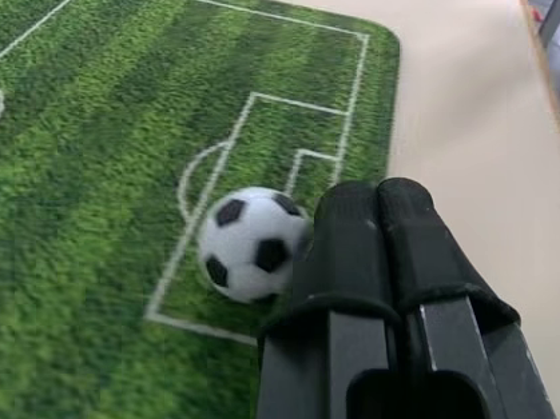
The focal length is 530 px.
Depth estimate for the ball at [253, 242], please. Round it. -> approx. 0.10 metres
Between the point at [36, 192] and the point at [396, 15], which is nearer the lens? -> the point at [36, 192]
From the camera, how far is the point at [493, 142]? Round it. -> approx. 0.15 metres
I'd like to know which is nearer the camera: the point at [325, 174] or the point at [529, 122]. -> the point at [325, 174]
Compute the depth of the point at [262, 172] in camera coordinates. Round it. -> approx. 0.13 metres
Say the depth of the point at [330, 146]. Round it. -> approx. 0.14 metres
